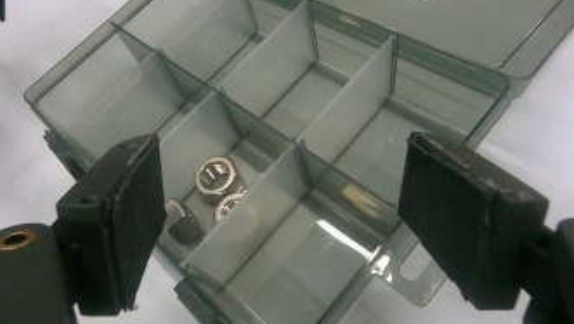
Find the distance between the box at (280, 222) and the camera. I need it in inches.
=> Around 7.0 in.
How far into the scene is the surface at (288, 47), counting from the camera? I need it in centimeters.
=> Around 19.2 cm.
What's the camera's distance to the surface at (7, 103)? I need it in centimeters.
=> Around 26.1 cm.
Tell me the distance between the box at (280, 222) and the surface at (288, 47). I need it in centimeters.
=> Around 8.8 cm.
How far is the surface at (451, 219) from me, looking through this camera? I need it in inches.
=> Around 3.3 in.
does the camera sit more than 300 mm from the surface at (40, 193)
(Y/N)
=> N.
